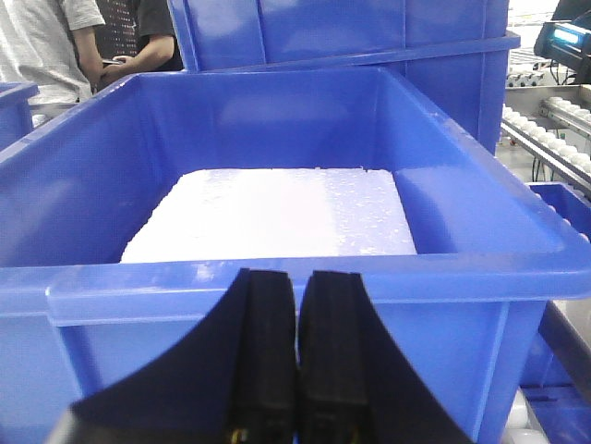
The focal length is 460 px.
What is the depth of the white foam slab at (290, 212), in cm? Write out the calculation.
Real size ≈ 24.3 cm
Edges: (151, 216), (403, 209)
Apparent size = √((403 - 151)² + (216 - 209)²) = 252 px
Distance from the camera = focal length × real size / apparent size = 460 × 24.3 / 252 = 44.4 cm
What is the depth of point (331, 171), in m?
0.53
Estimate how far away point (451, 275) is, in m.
0.20
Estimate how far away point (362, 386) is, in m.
0.08
